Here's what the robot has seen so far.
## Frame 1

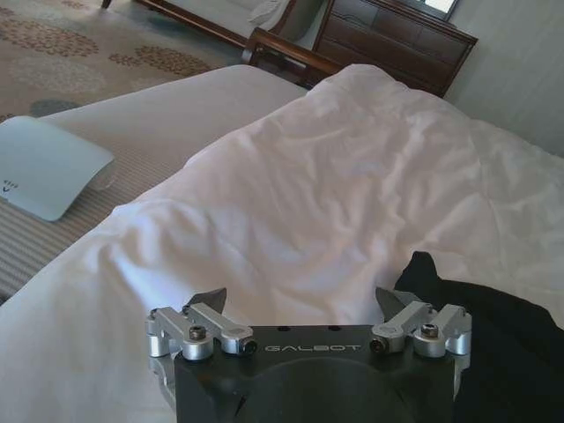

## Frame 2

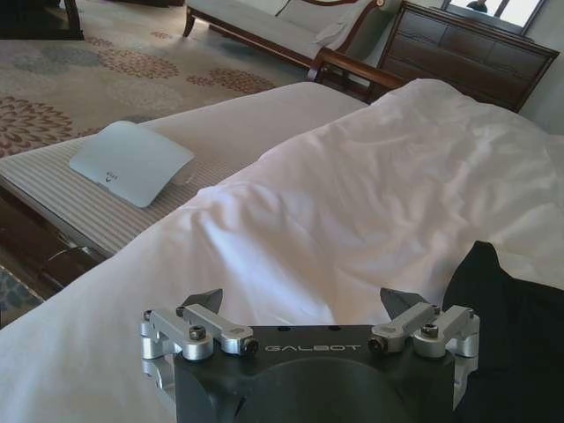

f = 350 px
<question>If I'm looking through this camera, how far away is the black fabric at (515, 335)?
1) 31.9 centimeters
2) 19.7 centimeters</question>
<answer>1)</answer>
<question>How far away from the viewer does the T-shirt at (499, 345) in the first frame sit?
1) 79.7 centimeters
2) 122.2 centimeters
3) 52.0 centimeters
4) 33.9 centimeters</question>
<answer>4)</answer>
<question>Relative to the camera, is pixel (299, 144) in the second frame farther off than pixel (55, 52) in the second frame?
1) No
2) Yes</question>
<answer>1)</answer>
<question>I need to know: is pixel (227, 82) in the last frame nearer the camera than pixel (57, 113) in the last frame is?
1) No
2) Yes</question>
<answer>1)</answer>
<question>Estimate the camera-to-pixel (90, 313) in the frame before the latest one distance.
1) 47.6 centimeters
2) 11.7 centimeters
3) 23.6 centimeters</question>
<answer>3)</answer>
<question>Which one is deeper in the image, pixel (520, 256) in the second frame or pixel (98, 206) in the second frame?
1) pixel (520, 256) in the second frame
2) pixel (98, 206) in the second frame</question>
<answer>2)</answer>
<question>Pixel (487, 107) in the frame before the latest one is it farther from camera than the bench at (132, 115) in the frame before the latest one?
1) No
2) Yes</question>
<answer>2)</answer>
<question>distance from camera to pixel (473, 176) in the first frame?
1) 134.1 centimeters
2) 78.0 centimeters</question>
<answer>2)</answer>
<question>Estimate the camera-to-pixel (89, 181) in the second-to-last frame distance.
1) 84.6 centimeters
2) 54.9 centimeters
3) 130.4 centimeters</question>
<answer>2)</answer>
